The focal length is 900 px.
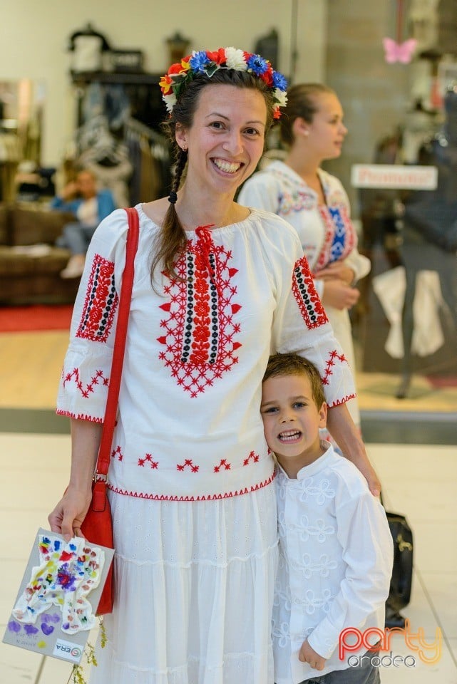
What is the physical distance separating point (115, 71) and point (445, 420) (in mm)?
3856

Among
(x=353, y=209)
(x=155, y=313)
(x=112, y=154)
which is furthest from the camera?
(x=112, y=154)

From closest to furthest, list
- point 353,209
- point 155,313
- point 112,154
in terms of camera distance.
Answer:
1. point 155,313
2. point 353,209
3. point 112,154

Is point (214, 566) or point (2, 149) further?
point (2, 149)

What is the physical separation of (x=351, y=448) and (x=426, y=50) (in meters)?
3.83

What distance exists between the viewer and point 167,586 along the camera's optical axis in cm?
162

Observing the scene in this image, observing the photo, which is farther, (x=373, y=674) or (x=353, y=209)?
(x=353, y=209)

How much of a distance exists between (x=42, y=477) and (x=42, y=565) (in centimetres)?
234

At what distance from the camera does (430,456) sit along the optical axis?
441 centimetres

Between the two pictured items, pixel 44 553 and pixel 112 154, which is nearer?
pixel 44 553

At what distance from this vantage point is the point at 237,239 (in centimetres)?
165

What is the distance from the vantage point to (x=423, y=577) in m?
3.03

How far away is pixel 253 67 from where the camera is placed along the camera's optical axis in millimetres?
1603

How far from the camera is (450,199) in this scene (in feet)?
16.9

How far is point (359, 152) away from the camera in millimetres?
5113

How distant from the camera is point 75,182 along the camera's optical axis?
8.38 meters

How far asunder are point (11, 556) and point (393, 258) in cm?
305

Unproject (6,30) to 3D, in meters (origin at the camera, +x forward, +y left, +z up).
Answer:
(6.75, 1.67, 2.34)

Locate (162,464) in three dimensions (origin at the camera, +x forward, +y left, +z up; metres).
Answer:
(1.59, 0.12, -0.22)

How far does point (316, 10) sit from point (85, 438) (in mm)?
4161

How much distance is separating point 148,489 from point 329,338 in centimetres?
47

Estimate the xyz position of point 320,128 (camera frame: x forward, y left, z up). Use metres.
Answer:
(2.70, -0.28, 0.64)

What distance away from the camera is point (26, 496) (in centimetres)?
364
